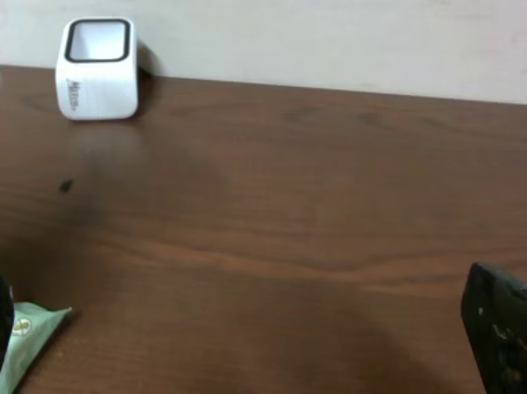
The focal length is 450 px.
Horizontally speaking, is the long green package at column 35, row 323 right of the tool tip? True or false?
false
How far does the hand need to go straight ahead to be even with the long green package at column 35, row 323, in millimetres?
about 120 millimetres
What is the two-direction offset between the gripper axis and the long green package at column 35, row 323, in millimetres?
left by 114 millimetres, down by 132 millimetres
